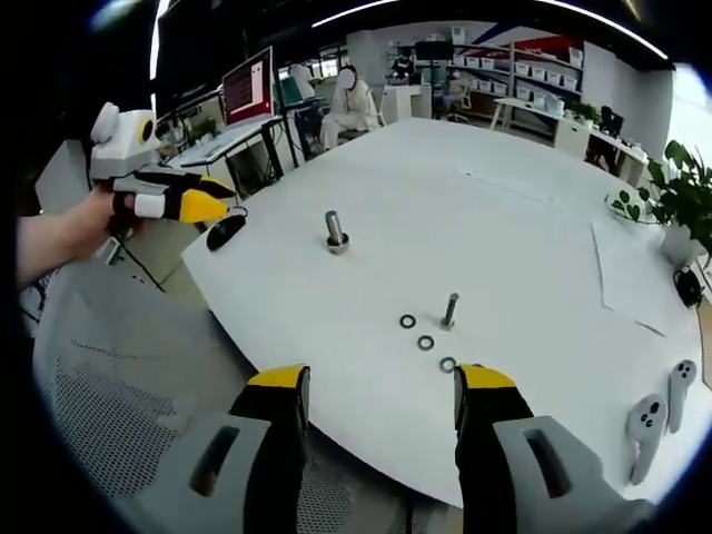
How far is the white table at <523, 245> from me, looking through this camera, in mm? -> 336 mm
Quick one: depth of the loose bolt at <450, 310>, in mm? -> 235 mm
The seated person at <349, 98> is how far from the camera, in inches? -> 79.4 in
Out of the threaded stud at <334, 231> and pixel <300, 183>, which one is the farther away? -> pixel <300, 183>
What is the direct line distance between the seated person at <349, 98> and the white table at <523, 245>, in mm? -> 2457 mm
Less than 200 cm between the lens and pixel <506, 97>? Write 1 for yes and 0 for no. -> 0
